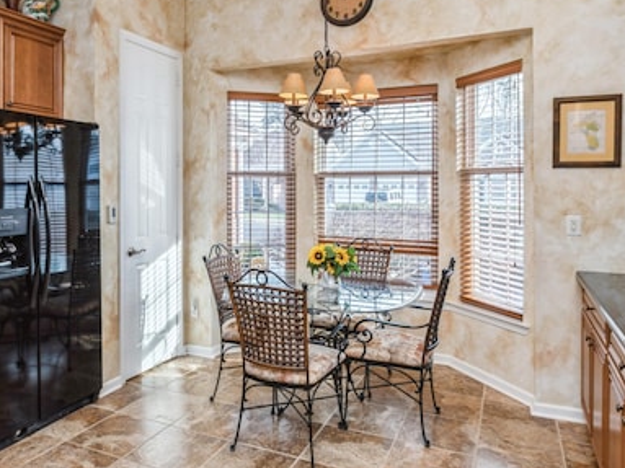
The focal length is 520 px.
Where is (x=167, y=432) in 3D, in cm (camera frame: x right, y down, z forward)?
(-88, 118, 315)

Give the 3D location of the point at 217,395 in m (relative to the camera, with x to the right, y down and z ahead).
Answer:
(-0.68, 1.12, 3.70)

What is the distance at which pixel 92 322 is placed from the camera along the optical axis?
3415 millimetres

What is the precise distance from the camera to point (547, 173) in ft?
11.1

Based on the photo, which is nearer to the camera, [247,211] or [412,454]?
[412,454]

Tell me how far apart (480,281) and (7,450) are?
336cm

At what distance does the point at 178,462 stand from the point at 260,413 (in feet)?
2.36

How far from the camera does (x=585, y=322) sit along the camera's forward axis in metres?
3.20

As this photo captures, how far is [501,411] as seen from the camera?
11.7ft

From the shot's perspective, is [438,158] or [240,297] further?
[438,158]

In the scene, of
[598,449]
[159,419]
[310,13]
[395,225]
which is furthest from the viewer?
[395,225]

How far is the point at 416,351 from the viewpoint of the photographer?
3.25 m

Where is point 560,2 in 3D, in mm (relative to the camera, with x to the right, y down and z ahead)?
(1510, -1431, 3269)

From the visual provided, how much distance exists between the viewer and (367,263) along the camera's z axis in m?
4.17

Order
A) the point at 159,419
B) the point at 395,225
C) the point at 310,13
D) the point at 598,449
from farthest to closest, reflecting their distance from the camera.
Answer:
the point at 395,225, the point at 310,13, the point at 159,419, the point at 598,449

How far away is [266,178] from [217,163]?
1.72ft

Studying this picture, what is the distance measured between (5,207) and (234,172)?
87.4 inches

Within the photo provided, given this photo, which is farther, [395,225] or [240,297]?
[395,225]

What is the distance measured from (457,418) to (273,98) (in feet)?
9.75

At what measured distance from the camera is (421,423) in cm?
317

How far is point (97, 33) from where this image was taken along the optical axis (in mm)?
3384

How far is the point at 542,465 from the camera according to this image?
295cm

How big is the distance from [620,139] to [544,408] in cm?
171
